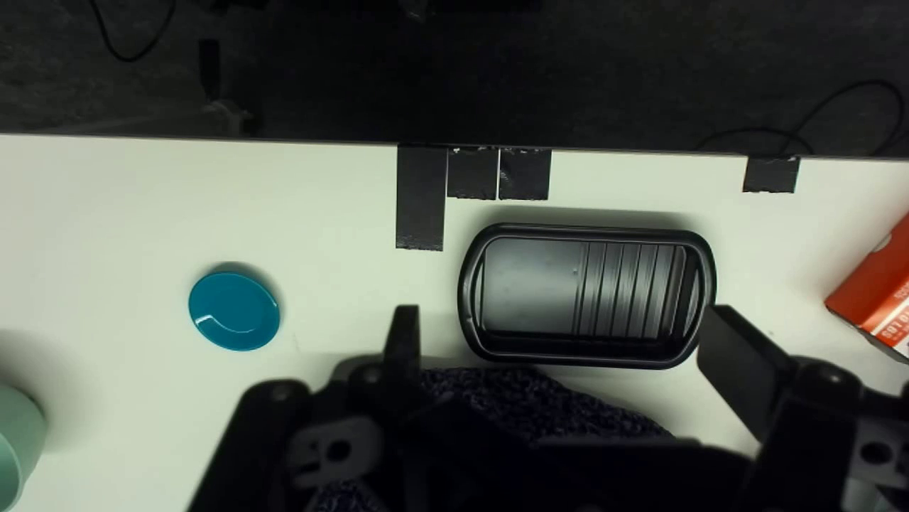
[request] How much distance separates the camera from the black ribbed tray near (x=582, y=296)? A rough figure will do.
[reply] 22 inches.
[request] Looking at this picture, how long is the black ribbed tray near (x=582, y=296)? A rough figure will do.
[reply] 10 inches.
[request] Can you tell whether the black ribbed tray near (x=582, y=296) is broader than 13 inches? Reply YES or NO.
[reply] NO.
